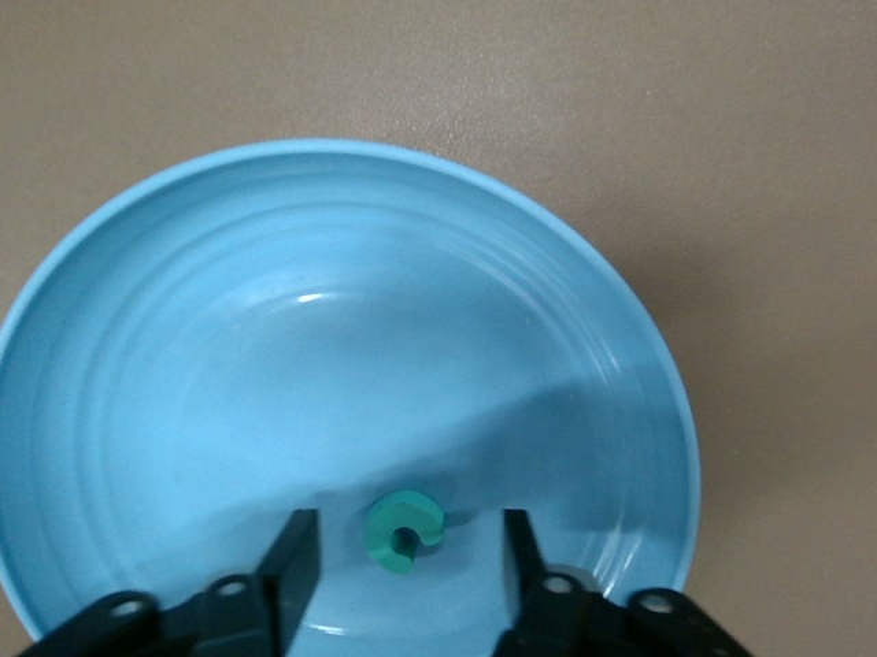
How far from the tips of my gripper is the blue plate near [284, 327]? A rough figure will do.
Around 7 centimeters.
